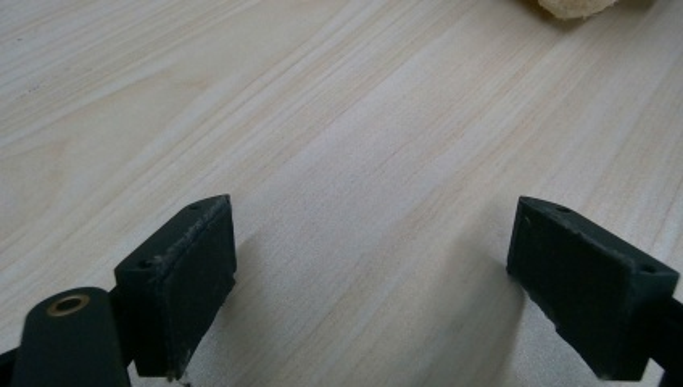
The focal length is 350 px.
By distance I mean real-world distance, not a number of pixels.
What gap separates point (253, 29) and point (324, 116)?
0.059m

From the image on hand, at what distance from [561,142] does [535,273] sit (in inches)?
2.71

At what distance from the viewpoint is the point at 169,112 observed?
0.442 feet

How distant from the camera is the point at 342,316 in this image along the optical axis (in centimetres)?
10.2

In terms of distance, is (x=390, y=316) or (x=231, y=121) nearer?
(x=390, y=316)

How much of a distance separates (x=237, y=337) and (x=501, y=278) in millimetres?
80

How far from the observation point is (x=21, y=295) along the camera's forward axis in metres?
0.105

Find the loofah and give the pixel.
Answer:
(574, 5)

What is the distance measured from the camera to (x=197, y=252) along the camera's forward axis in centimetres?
7.2

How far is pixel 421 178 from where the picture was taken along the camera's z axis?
4.79 inches

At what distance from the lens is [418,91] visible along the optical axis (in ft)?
0.455

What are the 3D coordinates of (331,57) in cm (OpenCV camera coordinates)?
(-0.5, -5.8, 14.7)

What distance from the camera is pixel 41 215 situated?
0.381ft

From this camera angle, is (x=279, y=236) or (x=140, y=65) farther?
(x=140, y=65)

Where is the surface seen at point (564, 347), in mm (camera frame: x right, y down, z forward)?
(63, 43, 97)

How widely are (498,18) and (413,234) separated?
11.4 centimetres

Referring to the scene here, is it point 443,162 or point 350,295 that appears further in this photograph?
point 443,162

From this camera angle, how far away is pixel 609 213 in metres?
0.115
